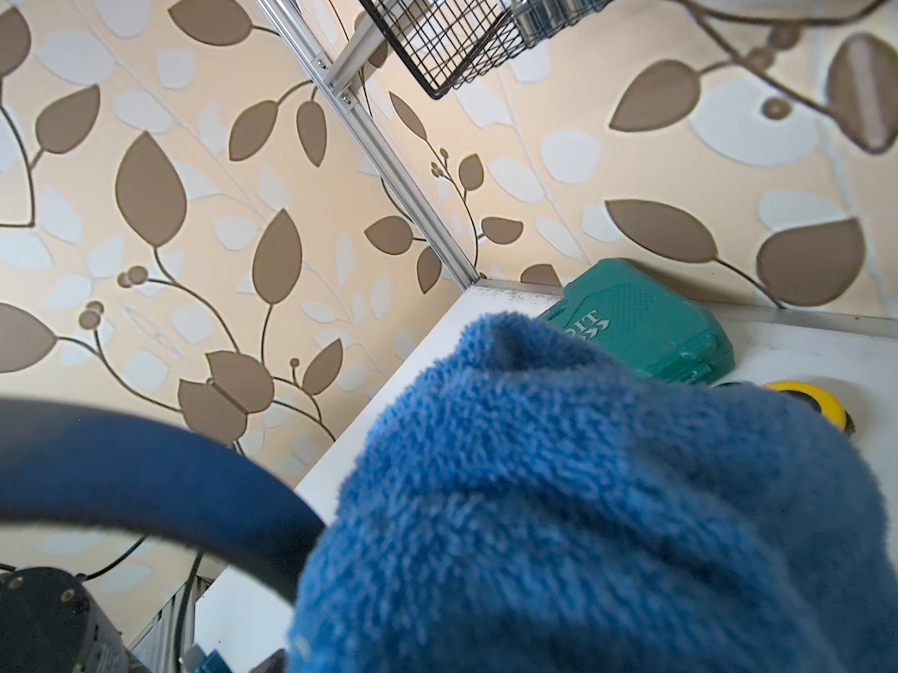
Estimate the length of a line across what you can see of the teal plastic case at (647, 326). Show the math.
True size ~ 18.3 cm
Edges: (571, 282), (727, 373)
Size in the image = sqrt((727 - 571)**2 + (373 - 282)**2) = 181 px
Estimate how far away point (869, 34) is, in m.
0.239
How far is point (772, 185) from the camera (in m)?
0.330
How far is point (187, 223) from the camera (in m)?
0.681
